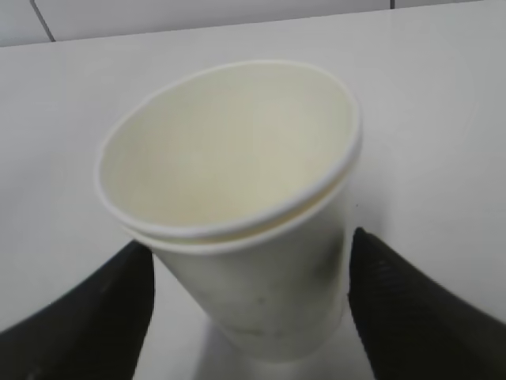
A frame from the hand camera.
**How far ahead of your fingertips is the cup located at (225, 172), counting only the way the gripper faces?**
approximately 3.4 cm

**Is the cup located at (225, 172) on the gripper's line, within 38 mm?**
yes

